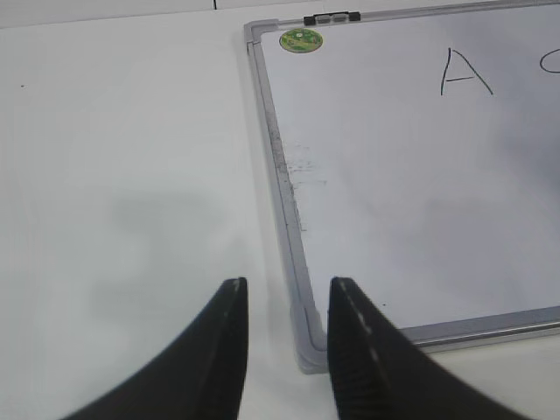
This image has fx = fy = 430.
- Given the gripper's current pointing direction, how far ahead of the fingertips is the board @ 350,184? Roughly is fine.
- 0.27 metres
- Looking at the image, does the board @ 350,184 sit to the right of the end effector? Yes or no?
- Yes
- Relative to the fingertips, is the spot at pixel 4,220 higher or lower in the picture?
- Higher
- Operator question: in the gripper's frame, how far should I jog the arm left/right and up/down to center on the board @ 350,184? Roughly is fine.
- 0.06 metres to the right, 0.06 metres down
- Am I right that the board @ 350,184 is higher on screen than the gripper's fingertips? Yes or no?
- Yes
